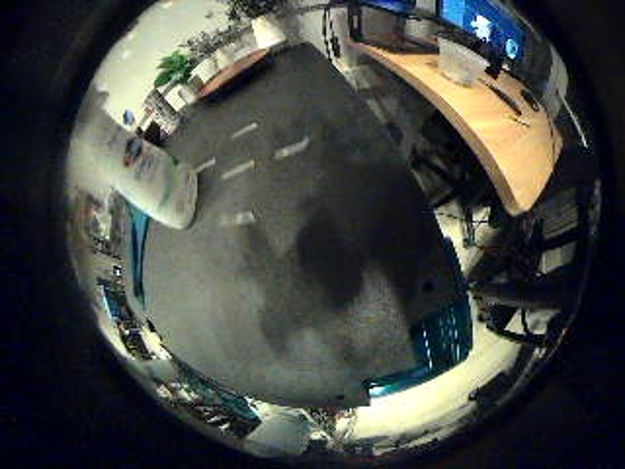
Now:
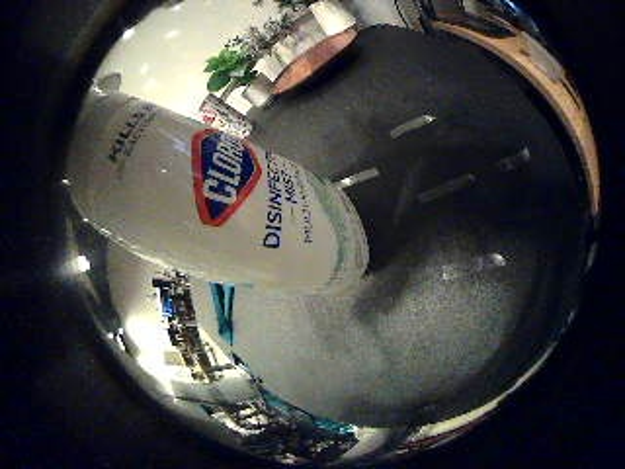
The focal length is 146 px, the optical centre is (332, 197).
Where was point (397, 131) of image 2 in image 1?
[237, 134]
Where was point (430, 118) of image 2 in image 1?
[255, 125]
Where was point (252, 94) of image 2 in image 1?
[185, 93]
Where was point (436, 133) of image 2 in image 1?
[254, 135]
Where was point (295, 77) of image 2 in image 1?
[218, 82]
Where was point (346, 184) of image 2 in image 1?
[200, 169]
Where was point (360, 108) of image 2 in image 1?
[231, 117]
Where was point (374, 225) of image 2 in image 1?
[202, 193]
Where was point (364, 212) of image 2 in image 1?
[201, 185]
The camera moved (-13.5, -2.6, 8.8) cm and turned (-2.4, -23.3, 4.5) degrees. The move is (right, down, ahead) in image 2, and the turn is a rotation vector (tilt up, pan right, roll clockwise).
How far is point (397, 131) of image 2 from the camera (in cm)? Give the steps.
In image 1: (237, 134)
Lens distortion: too large to triangulate
Depth by eye ~ 13.5 cm
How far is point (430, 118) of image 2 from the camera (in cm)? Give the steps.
In image 1: (255, 125)
Lens distortion: too large to triangulate
Depth by eye ~ 11.8 cm
